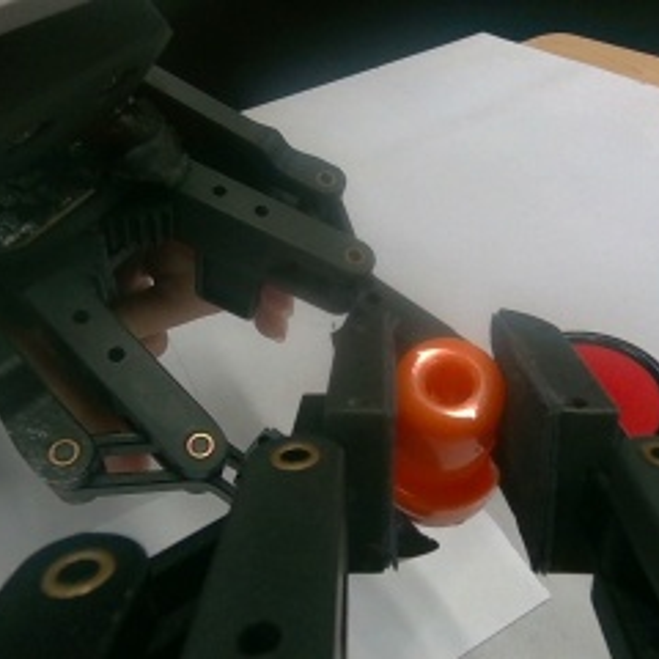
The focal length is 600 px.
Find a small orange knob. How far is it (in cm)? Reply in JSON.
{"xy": [451, 385], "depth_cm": 9.3}
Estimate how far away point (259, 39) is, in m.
0.578
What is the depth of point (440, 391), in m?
0.093
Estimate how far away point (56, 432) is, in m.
0.103
